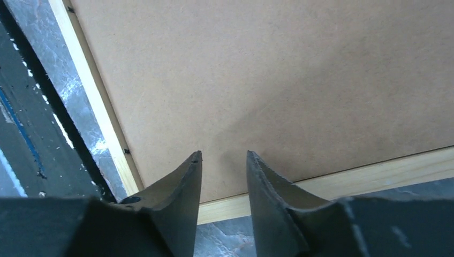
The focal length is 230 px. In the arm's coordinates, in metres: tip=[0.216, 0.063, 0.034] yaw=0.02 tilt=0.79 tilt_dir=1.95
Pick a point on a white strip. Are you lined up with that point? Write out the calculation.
White strip: pixel (17, 187)
Where the gripper would land if lowered straight down: (237, 146)
Gap right in the image ~ -0.294 m
Gap up in the image ~ -0.079 m
Image right, in the arm's axes = (cos(yaw), sin(yaw)) = (cos(0.02), sin(0.02)) = (1.000, 0.020)
Image up, in the arm's axes = (-sin(yaw), cos(yaw)) = (-0.020, 1.000)
Move = gap right * image right + gap up * image up = -0.294 * (1.000, 0.020) + (-0.079) * (-0.020, 1.000) = (-0.292, -0.085) m
New position = tip + move = (0.216, 0.063) + (-0.292, -0.085) = (-0.076, -0.022) m
Length of the move = sqrt((-0.292)**2 + (-0.085)**2) = 0.304 m
Lined up (within 0.02 m)? 0.304 >= 0.02, so no
